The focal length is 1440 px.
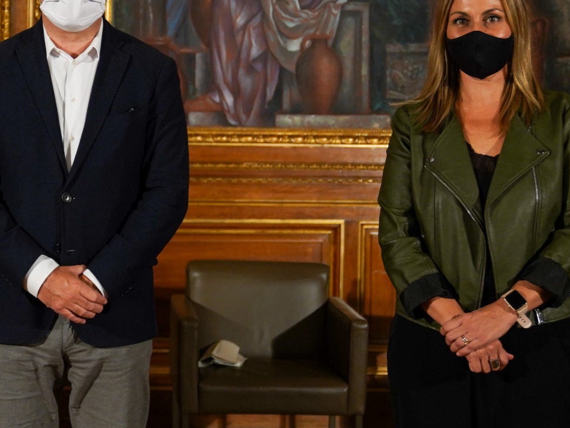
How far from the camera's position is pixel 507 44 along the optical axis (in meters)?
3.20

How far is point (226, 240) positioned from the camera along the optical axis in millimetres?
6517

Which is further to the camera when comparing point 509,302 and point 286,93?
point 286,93

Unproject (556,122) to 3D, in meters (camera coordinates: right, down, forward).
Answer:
(0.58, -0.20, 3.21)

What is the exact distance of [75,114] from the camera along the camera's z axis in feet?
10.5

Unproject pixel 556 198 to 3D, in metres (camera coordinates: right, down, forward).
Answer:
(0.58, -0.03, 3.20)

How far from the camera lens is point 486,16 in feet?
10.4

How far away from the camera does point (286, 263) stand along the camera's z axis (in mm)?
5771

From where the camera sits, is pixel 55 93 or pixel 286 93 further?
pixel 286 93

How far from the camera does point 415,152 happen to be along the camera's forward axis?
325 cm

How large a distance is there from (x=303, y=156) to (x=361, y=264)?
56 centimetres

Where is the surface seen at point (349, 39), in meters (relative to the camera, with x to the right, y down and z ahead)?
(0.28, -0.77, 6.46)

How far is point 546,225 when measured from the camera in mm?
3186

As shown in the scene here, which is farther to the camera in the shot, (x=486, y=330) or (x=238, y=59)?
(x=238, y=59)

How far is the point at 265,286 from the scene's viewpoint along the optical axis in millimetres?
5663

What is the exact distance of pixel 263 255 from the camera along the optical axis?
656cm

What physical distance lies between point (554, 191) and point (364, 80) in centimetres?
336

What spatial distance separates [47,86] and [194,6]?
3.27 meters

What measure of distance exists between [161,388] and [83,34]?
3.48 meters

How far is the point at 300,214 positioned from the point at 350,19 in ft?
2.93

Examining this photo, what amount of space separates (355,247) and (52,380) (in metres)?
3.51
